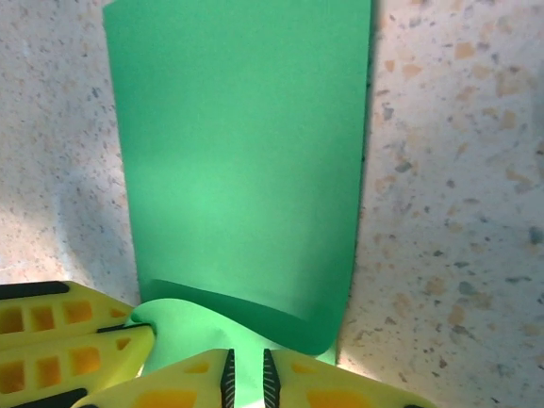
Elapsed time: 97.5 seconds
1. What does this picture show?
It shows a curled green sheet on a speckled surface, with a yellow gripper close to its lower end.
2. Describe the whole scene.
A green sheet that looks like paper lies on a pale speckled surface, with its lower end curled over. Yellow gripper fingers with black edges reach in from the bottom and lower left of the view.
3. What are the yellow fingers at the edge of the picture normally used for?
Gripping and picking up objects
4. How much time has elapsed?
97.5 seconds have elapsed.
5. What's the distance between the gripper's fingertips and the sheet at [242, 160]? No need to be exact.
It's 56 mm.
